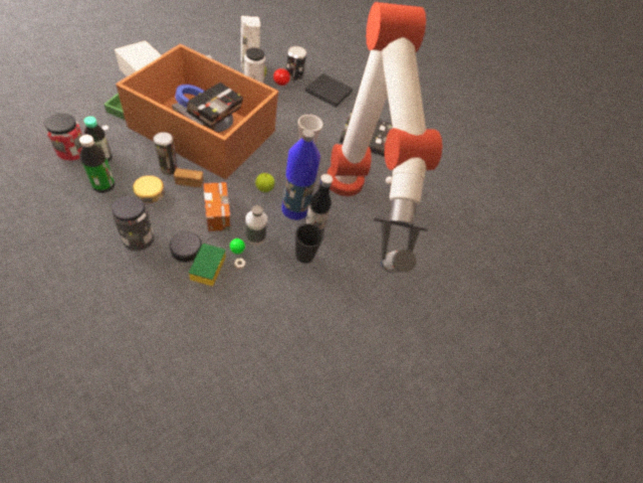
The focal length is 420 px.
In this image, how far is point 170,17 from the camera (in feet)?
6.058

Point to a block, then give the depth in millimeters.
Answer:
(188, 177), 1290 millimeters

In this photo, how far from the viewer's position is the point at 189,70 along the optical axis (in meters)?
1.514

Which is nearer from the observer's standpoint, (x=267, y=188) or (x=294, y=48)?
(x=267, y=188)

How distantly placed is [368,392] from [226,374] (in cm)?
34.9

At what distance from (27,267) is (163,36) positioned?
3.754ft

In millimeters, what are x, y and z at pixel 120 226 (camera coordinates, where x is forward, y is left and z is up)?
(1072, 514, 37)

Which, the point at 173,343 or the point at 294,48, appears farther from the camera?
the point at 294,48

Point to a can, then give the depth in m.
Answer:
[166,153], 1.256 m

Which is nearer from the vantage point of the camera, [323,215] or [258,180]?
[323,215]

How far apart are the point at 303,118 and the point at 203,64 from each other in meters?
0.393

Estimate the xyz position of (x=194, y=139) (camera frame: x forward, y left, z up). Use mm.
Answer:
(1291, 391, 313)

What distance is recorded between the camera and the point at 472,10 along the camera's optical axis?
2372mm

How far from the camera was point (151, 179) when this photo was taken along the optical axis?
1.269m

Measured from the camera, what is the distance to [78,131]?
1259mm

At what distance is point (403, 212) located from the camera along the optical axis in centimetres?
97.1

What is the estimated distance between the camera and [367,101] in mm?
1108

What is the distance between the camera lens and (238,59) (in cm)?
174.8

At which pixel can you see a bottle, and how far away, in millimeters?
(399,262), 916 millimeters

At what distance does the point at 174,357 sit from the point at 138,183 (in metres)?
0.546
